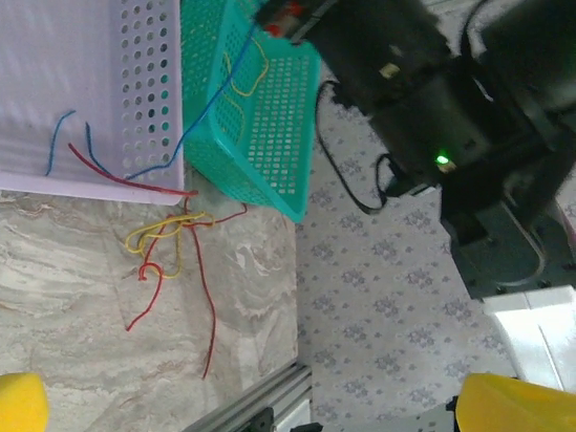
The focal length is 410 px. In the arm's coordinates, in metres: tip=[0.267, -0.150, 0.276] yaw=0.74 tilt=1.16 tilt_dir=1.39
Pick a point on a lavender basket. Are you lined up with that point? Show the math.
Lavender basket: at (147, 93)
Spot straight below the gripper: left of the picture
Error right in the picture ≈ 0.190 m
Error up in the picture ≈ 0.215 m
Picture right, in the arm's axes = (cos(yaw), sin(yaw)) = (cos(0.74), sin(0.74)) = (0.738, 0.674)
Picture up, in the arm's axes = (-sin(yaw), cos(yaw)) = (-0.674, 0.738)
Move = error right × picture right + error up × picture up = 0.190 × (0.738, 0.674) + 0.215 × (-0.674, 0.738) = (-0.005, 0.287) m
Target = tip + move = (0.267, -0.150) + (-0.005, 0.287) = (0.262, 0.137) m
Length of the move = √((-0.005)² + 0.287²) = 0.287 m
Lined up (within 0.02 m)? 0.287 ≥ 0.02, so no
